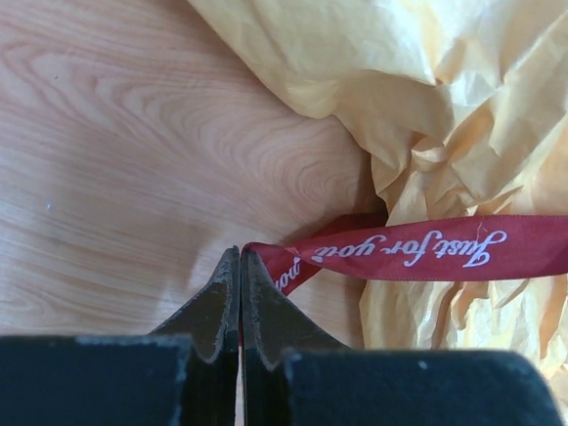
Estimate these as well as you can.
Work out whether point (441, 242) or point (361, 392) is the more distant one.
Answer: point (441, 242)
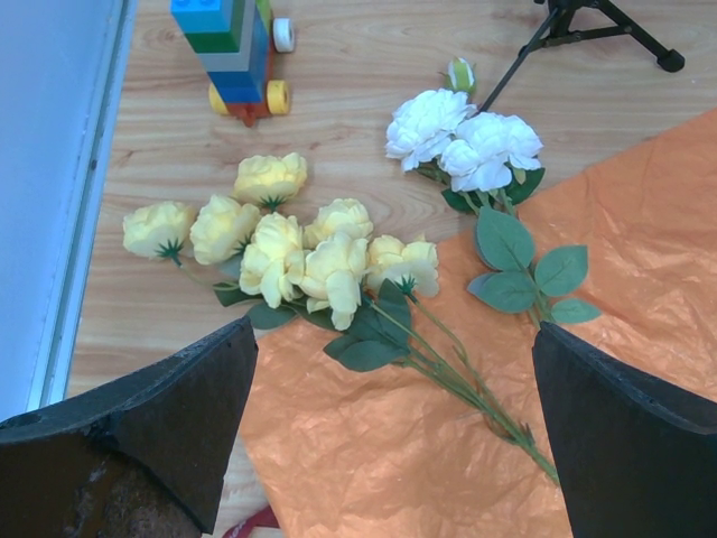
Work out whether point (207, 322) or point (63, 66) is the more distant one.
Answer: point (63, 66)
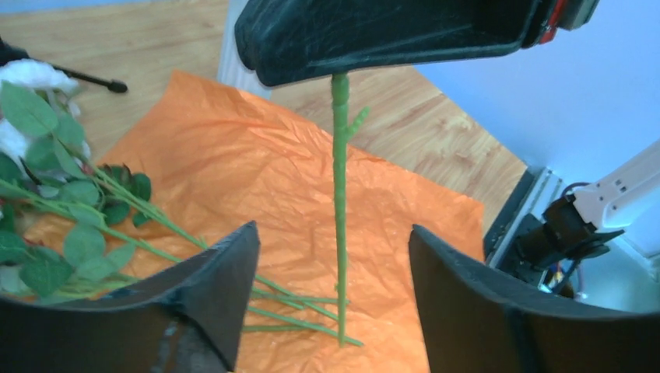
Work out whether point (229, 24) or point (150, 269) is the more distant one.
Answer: point (229, 24)
